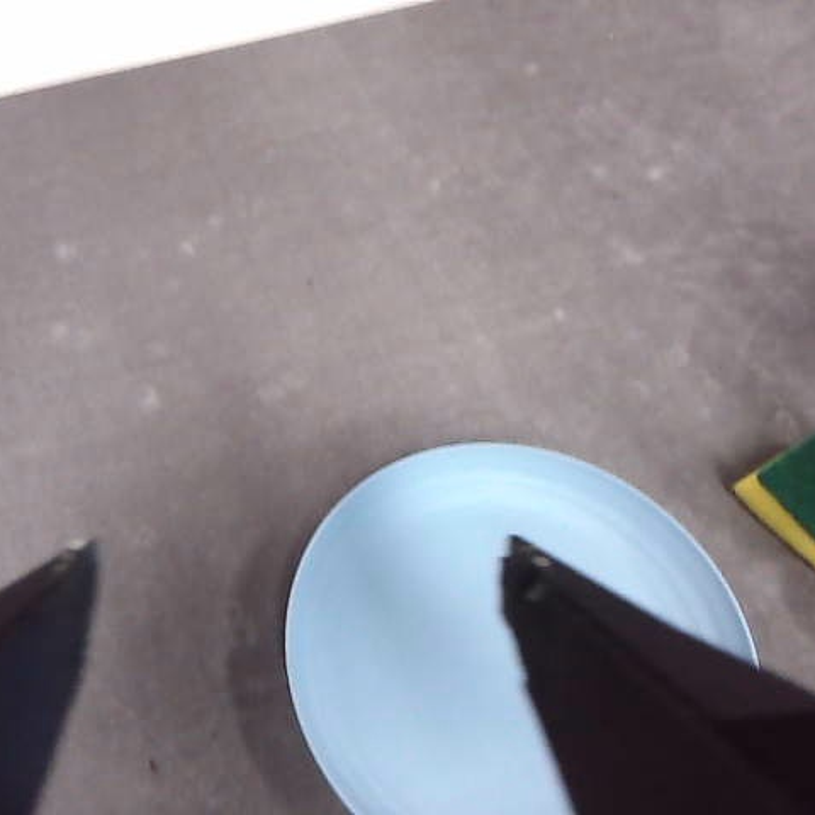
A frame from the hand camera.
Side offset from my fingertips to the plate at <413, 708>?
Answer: right: 0.050 meters
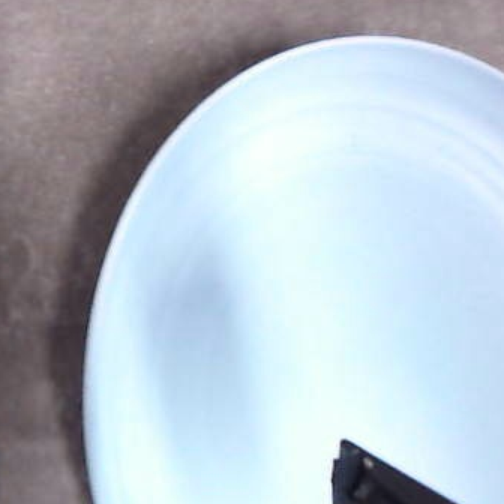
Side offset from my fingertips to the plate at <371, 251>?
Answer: right: 0.065 meters
